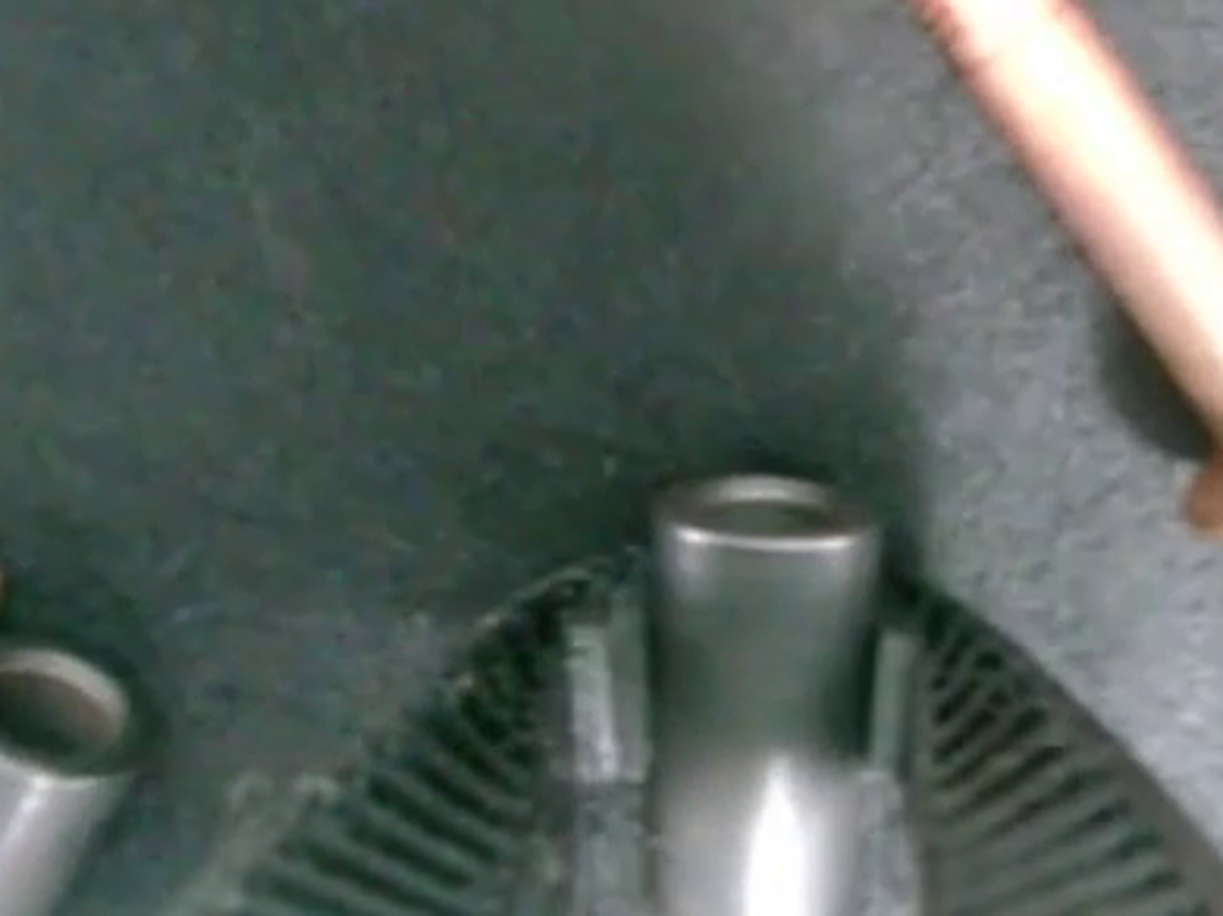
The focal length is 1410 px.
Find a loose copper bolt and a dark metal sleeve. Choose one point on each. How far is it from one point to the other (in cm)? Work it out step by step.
Loose copper bolt: pixel (1064, 114), depth: about 10.6 cm
Dark metal sleeve: pixel (766, 726), depth: about 11.5 cm
Gap across the image: about 5.3 cm
Depth gap = 11.5 - 10.6 = 0.9 cm
Total distance = sqrt(gap across the image^2 + depth gap^2) = sqrt(5.3^2 + 0.9^2) = 5.4 cm
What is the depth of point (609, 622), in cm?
11.6
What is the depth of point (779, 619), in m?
0.11
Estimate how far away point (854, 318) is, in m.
0.12
